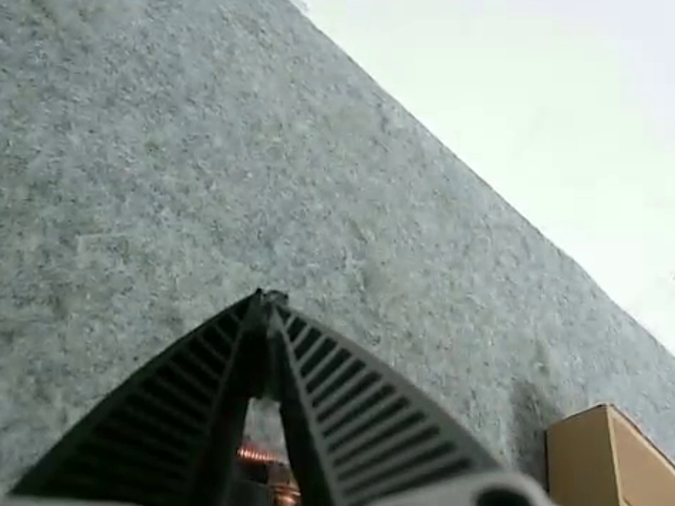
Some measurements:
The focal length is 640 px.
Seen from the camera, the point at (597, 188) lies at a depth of 535 mm.
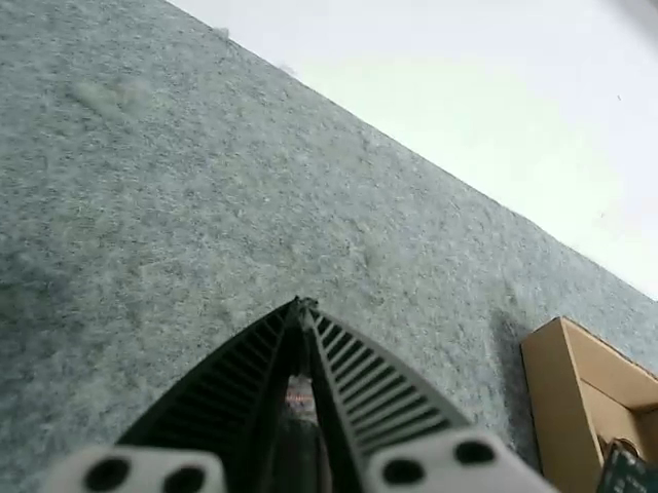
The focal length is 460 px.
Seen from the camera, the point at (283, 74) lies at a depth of 435 mm.
